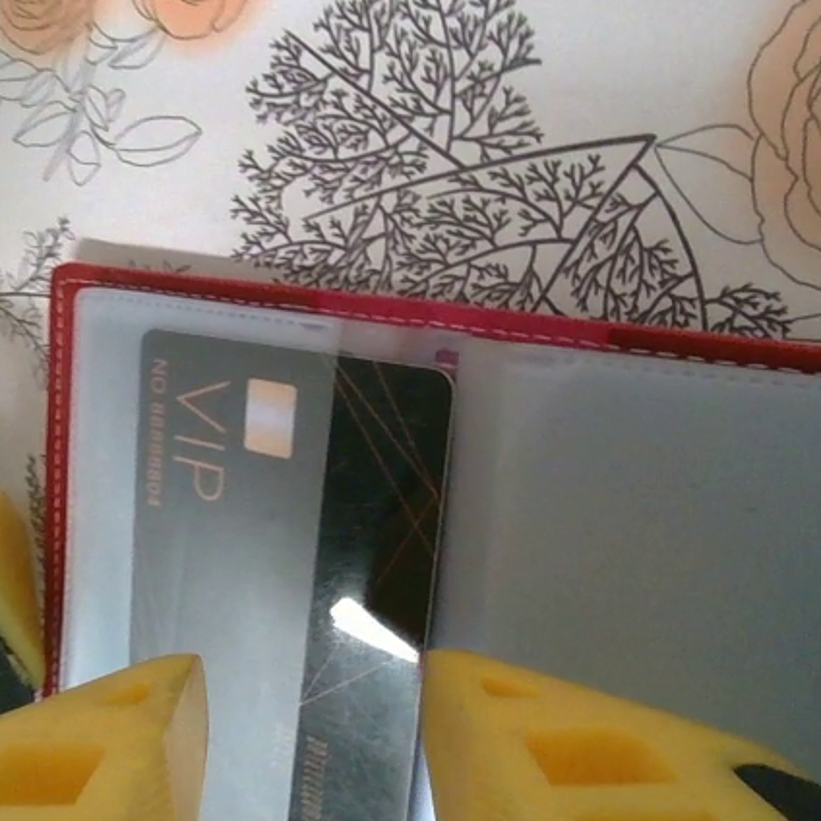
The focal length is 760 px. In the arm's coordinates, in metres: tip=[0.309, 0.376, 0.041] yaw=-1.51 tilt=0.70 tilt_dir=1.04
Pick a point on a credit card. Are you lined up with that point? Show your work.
Credit card: pixel (283, 516)
Spot straight below the gripper: (397, 632)
Offset right in the image: about -0.019 m
Offset up in the image: about 0.015 m
Image right, in the arm's axes = (cos(yaw), sin(yaw)) = (cos(-1.51), sin(-1.51)) = (0.061, -0.998)
Image up, in the arm's axes = (-sin(yaw), cos(yaw)) = (0.998, 0.061)
Move = offset right * image right + offset up * image up = -0.019 * (0.061, -0.998) + 0.015 * (0.998, 0.061) = (0.014, 0.020) m
Goal = tip + move = (0.309, 0.376) + (0.014, 0.020) = (0.323, 0.396) m
Distance to move = sqrt(0.014^2 + 0.020^2) = 0.024 m
Lined up (within 0.02 m)? 0.024 >= 0.02, so no
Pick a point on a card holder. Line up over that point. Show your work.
Card holder: pixel (688, 516)
Spot straight below the gripper: (397, 632)
Offset right in the image: about 0.038 m
Offset up in the image: about 0.021 m
Image right, in the arm's axes = (cos(yaw), sin(yaw)) = (cos(-1.51), sin(-1.51)) = (0.061, -0.998)
Image up, in the arm's axes = (-sin(yaw), cos(yaw)) = (0.998, 0.061)
Move = offset right * image right + offset up * image up = 0.038 * (0.061, -0.998) + 0.021 * (0.998, 0.061) = (0.023, -0.037) m
Goal = tip + move = (0.309, 0.376) + (0.023, -0.037) = (0.332, 0.339) m
Distance to move = sqrt(0.023^2 + (-0.037)^2) = 0.044 m
Lined up before the move (within 0.02 m)? 0.044 >= 0.02, so no
